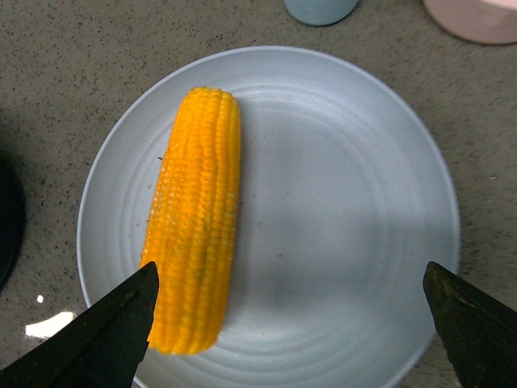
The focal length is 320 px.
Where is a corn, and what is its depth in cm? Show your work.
Location: (192, 216)
Edge pixels: (174, 352), (209, 88)
Size in pixels = sqrt((209 - 174)**2 + (352 - 88)**2) = 266 px
Real size ~ 15.0 cm
Depth = focal length * real size / size in pixels = 320 * 15.0 / 266 = 18.0 cm
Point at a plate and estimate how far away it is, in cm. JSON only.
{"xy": [349, 206], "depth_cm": 20.1}
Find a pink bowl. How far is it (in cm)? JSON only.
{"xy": [471, 23], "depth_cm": 20.0}
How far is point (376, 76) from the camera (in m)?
0.220
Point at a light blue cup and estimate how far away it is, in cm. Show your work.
Location: (313, 12)
Edge pixels: (289, 12), (348, 12)
Size in pixels = 348 - 289 = 59 px
Real size ~ 4.2 cm
Depth = focal length * real size / size in pixels = 320 * 4.2 / 59 = 22.8 cm
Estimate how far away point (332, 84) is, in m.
0.201
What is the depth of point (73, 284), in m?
0.224
